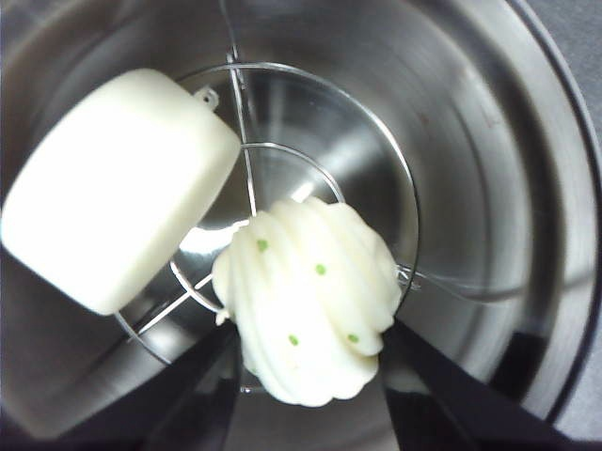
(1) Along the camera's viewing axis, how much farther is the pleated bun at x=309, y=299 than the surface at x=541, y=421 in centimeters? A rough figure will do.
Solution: 3
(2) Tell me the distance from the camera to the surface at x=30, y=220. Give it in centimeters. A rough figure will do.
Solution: 10
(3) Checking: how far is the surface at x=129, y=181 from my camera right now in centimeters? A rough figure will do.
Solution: 10
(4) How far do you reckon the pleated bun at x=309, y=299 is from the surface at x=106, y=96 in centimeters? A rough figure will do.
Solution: 7
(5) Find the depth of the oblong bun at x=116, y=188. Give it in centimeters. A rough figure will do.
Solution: 10
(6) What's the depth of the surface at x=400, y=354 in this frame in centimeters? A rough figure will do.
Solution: 10
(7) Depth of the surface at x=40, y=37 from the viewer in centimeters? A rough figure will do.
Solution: 9
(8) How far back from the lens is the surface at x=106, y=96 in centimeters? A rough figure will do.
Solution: 10
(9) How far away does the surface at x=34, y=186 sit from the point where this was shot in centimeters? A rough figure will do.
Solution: 10
